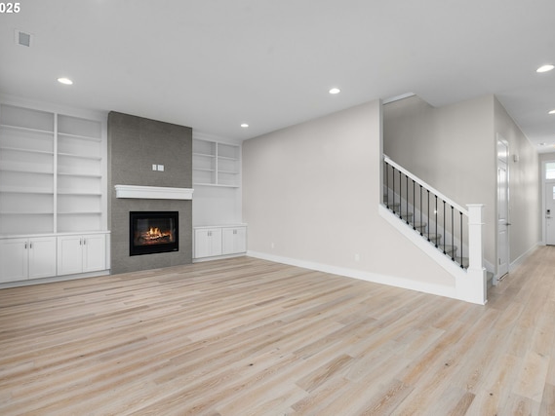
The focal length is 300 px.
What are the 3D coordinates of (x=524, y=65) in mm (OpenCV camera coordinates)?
(2969, -1710, 3488)

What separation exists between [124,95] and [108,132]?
3.83ft

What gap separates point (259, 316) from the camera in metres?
3.27

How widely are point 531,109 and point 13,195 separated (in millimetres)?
8707

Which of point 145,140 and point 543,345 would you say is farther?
point 145,140

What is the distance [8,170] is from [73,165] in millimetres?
877

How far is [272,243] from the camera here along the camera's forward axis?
671 centimetres

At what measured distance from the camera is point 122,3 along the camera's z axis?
2580 mm

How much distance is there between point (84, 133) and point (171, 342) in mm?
4629

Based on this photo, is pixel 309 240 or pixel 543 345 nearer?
pixel 543 345

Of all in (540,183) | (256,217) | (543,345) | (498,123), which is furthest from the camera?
(540,183)

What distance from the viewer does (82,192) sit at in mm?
5456

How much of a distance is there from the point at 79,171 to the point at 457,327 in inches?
245

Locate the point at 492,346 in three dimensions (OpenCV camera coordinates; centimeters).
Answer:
(183, 118, 248)

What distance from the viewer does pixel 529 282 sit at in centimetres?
453

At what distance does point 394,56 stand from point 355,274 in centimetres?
329

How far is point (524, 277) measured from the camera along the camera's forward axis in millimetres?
4836

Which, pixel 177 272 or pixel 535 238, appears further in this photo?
pixel 535 238

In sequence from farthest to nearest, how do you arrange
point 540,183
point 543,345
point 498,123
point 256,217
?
point 540,183 > point 256,217 > point 498,123 > point 543,345

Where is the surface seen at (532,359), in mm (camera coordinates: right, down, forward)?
(1975, 1180, 2247)

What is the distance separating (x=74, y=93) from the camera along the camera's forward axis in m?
4.58

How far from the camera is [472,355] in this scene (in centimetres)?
233

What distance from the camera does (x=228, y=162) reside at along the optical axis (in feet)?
25.1
